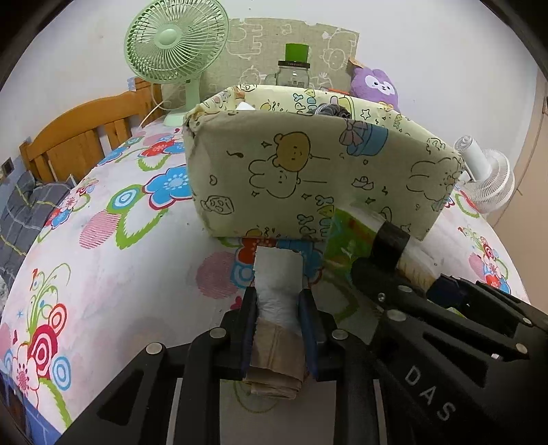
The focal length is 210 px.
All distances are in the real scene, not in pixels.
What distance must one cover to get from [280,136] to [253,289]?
83 mm

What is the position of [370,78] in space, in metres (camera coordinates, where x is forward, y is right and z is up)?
(0.384, 0.244, 0.416)

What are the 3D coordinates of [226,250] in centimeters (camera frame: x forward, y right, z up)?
(15.7, -3.8, -0.9)

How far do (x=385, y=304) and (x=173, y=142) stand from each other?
14.88 inches

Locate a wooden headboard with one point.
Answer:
[79,137]

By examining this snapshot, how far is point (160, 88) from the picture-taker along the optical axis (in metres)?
0.424

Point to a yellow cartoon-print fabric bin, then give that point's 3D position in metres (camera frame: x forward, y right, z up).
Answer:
[319, 178], at (0.117, 0.025, 0.035)

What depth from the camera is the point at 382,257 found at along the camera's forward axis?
0.359ft

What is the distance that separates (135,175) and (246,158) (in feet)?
0.723

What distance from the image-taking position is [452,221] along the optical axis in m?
0.206

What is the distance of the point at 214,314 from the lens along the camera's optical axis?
0.401ft

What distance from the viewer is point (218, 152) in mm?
102

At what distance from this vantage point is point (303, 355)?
3.60 inches

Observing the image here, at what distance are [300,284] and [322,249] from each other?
47 mm

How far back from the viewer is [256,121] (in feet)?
0.296

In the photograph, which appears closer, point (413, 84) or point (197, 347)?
point (197, 347)

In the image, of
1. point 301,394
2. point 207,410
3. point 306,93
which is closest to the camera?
point 207,410

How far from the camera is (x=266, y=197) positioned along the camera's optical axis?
128 millimetres

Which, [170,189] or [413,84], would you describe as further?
[413,84]
